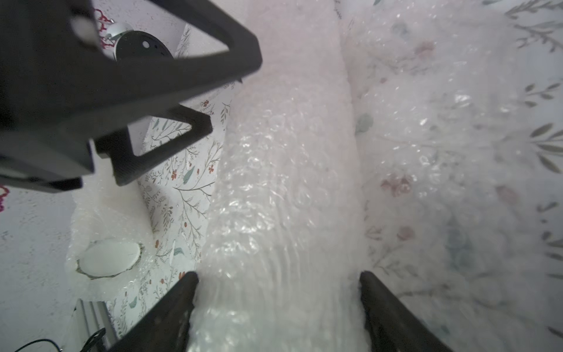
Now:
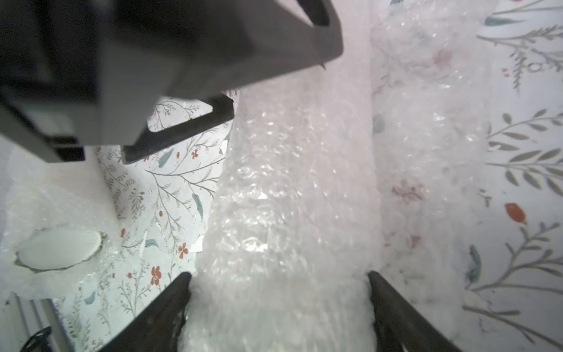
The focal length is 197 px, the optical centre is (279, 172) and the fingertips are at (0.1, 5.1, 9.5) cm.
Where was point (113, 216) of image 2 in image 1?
[149, 230]
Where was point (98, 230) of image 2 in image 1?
[137, 242]
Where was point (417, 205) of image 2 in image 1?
[408, 197]
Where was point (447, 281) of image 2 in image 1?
[440, 272]
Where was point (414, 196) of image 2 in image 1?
[403, 189]
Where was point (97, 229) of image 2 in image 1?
[135, 240]
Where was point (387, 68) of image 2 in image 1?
[373, 68]
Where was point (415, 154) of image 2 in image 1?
[403, 146]
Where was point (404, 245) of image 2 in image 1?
[395, 238]
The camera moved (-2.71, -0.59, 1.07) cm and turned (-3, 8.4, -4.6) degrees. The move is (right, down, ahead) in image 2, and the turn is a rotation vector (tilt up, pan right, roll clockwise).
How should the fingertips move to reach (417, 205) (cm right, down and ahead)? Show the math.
Match in image 1: (408, 197)
Lens distortion: small
Without the rotation = (408, 197) rotated by (3, -8.4, 4.6) degrees = (368, 193)
Shift in x = 368 − 417 = -49 px
Pixels from centre = 368 − 279 = 89 px
Depth = (focal length × move right − pixels from centre × move ahead) ÷ shift = (197 × (-2.71) − 89 × 1.07) ÷ (-49) = (-533.87 − 95.23) ÷ (-49) = -629.1 ÷ (-49) = 12.8 cm
Right of the camera = (x − centre x) × depth ÷ focal length = (417 − 279) × 12.8 ÷ 197 = 9.0 cm
Down from the camera = (y − centre y) × depth ÷ focal length = (205 − 172) × 12.8 ÷ 197 = 2.1 cm
From the fingertips = (right, down, depth) − fingertips = (9.0, 2.1, 12.8) − (0.1, 5.1, 9.5) = (8.9, -3.0, 3.3) cm
Would closing now pinch that exact spot? no
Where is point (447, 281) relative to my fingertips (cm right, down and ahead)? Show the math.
Match in image 1: (440, 272)
Lens distortion: small
Without the rotation = (440, 272) rotated by (3, -8.4, 4.6) degrees = (387, 261)
Shift in x = 387 − 447 = -60 px
Pixels from centre = 387 − 279 = 108 px
Depth = (focal length × move right − pixels from centre × move ahead) ÷ shift = (197 × (-2.71) − 108 × 1.07) ÷ (-60) = (-533.87 − 115.56) ÷ (-60) = -649.43 ÷ (-60) = 10.8 cm
Right of the camera ≈ 9.2 cm
Down from the camera ≈ 5.6 cm
From the fingertips = (right, down, depth) − fingertips = (9.2, 5.6, 10.8) − (0.1, 5.1, 9.5) = (9.1, 0.5, 1.3) cm
Would closing now pinch that exact spot? no
